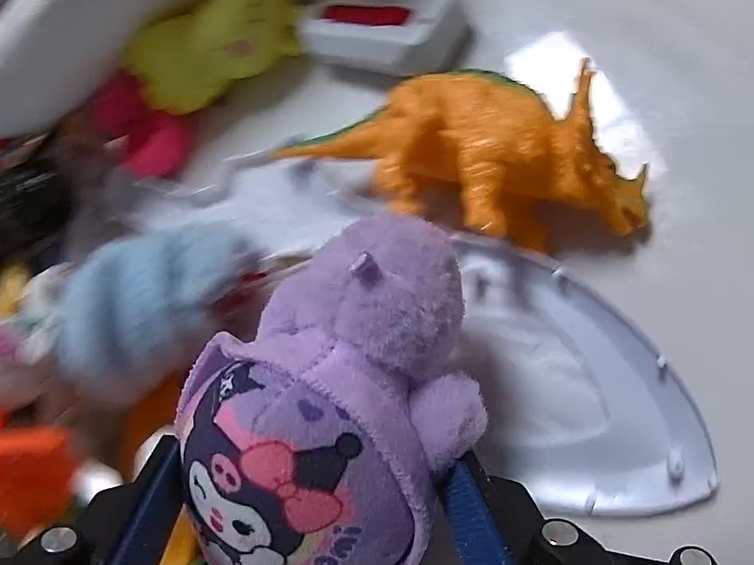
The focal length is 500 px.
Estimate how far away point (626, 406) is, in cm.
12.8
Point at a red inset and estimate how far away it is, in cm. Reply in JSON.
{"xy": [366, 14], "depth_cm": 19.0}
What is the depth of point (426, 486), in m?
0.103
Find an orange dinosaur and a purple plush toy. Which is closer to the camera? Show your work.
Orange dinosaur: pixel (498, 148), depth ~ 12.5 cm
Purple plush toy: pixel (331, 453), depth ~ 9.6 cm
Compare the depths: 9.6 < 12.5
Answer: purple plush toy
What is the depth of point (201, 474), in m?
0.104
